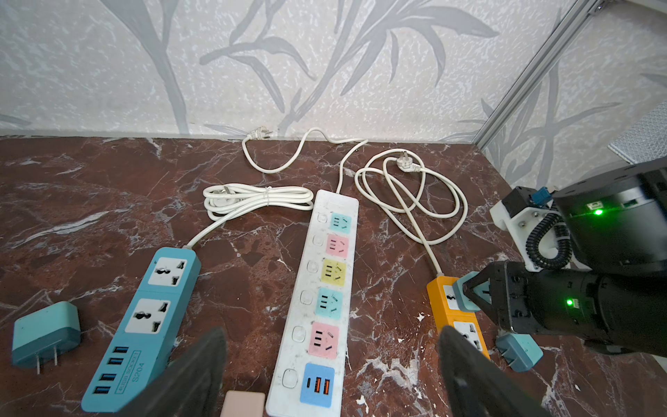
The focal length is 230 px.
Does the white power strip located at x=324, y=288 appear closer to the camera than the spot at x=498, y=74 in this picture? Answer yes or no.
yes
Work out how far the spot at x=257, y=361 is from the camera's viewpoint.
286 millimetres
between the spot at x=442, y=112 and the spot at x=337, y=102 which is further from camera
the spot at x=442, y=112
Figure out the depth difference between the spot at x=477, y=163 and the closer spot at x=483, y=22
154 millimetres
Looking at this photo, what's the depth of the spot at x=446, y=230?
475 millimetres
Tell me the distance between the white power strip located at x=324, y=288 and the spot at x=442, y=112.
560 millimetres
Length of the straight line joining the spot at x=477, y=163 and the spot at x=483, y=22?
305 millimetres
